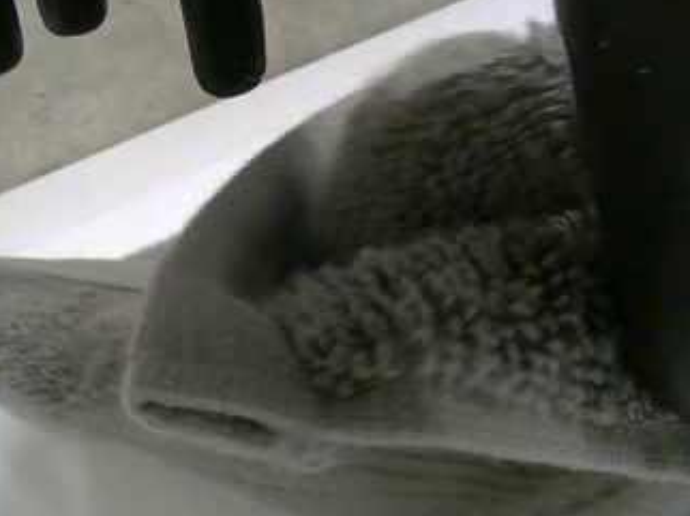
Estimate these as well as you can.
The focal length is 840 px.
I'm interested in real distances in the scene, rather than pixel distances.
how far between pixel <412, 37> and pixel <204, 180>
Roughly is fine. Looks like 27 centimeters.
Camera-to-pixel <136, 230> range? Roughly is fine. I'd say 37 centimeters.
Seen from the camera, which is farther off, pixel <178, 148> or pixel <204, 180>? Pixel <178, 148>, I'd say.
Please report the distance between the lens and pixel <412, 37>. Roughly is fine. Roughly 62 centimeters.
